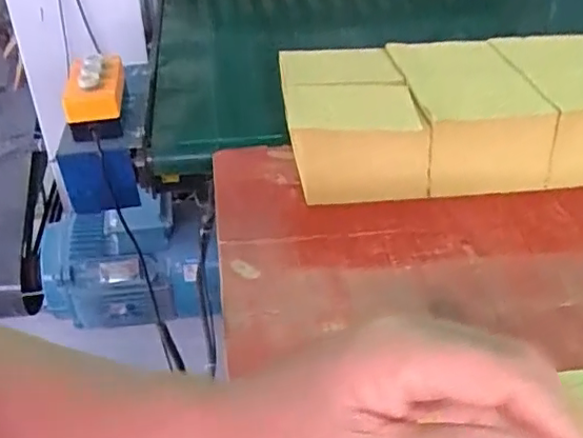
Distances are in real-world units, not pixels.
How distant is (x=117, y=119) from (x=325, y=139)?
1.058ft

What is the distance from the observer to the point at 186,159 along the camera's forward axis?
919 mm

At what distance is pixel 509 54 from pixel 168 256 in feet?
2.784

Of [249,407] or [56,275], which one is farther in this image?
[56,275]

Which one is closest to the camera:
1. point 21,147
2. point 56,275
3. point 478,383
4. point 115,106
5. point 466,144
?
point 478,383

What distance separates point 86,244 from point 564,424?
1.366 metres

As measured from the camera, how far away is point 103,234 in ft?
4.507

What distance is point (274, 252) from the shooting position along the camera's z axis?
73.3cm

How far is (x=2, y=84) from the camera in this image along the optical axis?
8.478ft

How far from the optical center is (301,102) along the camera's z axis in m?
0.849

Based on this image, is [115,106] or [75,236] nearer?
[115,106]

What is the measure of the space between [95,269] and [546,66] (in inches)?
42.03

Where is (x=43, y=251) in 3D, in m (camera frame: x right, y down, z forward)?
(-0.612, 0.079, 1.508)

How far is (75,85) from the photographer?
2.827 ft

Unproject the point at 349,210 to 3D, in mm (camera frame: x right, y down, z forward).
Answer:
(74, -11, 778)

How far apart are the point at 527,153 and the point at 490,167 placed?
50 millimetres

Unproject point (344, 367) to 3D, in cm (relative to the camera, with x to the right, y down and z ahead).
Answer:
(1.9, 5.4, 22.0)

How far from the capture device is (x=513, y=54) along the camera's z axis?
0.914m

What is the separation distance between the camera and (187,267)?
1.410 meters

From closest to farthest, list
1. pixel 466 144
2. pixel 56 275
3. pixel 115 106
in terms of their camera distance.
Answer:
1. pixel 466 144
2. pixel 115 106
3. pixel 56 275

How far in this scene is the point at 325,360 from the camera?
0.229m

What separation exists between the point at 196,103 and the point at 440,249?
54.4 cm

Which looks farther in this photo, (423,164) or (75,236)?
(75,236)
